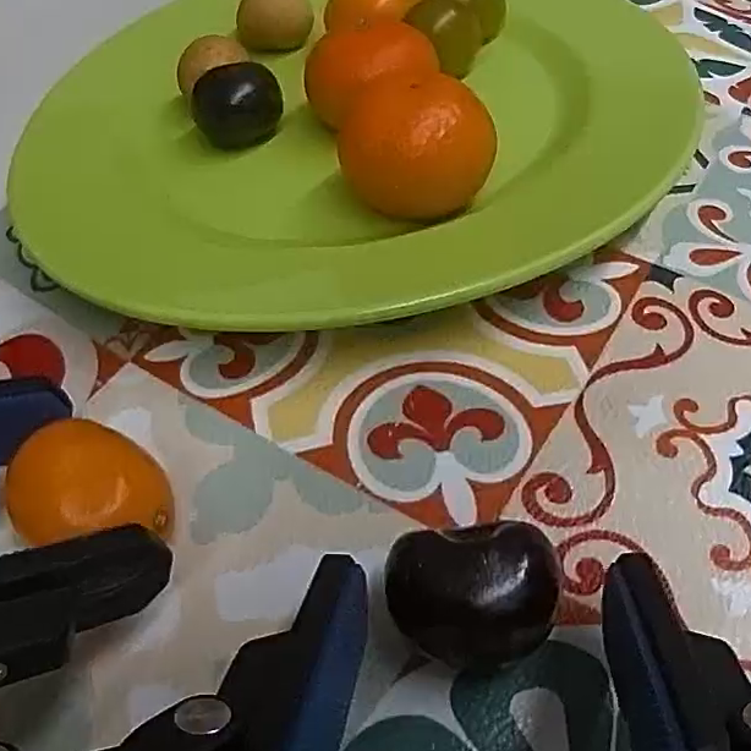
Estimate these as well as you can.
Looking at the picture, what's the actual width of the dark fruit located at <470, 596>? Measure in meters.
0.028m or so.

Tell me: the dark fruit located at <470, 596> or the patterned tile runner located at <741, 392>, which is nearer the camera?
The dark fruit is nearer.

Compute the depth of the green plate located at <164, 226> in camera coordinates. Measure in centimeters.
I'd estimate 18.8cm.

